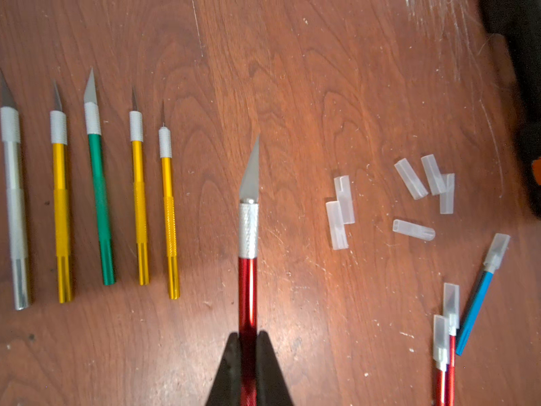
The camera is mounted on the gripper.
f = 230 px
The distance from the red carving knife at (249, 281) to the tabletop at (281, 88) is 0.180 m.
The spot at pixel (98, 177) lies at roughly 0.145 m from the camera.
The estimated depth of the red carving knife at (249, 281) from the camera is 0.084 m.
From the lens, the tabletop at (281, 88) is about 0.212 m away.
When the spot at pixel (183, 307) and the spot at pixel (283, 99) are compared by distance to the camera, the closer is the spot at pixel (183, 307).
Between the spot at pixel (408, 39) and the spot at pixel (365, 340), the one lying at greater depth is the spot at pixel (408, 39).
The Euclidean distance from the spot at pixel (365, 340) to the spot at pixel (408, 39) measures 0.310 m.
